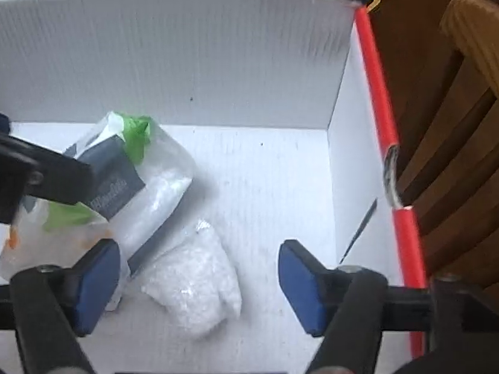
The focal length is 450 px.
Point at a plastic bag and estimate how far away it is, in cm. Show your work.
Position in the image: (192, 279)
Edges: (169, 249), (226, 318)
Size in pixels = √((226 − 169)² + (318 − 249)²) = 89 px
Physical size ≈ 4.9 cm
Distance from the camera = focal length × physical size ÷ size in pixels = 450 × 4.9 ÷ 89 = 24.8 cm
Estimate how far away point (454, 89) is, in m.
1.345
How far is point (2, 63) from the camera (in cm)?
27.7
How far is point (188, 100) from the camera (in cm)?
29.6
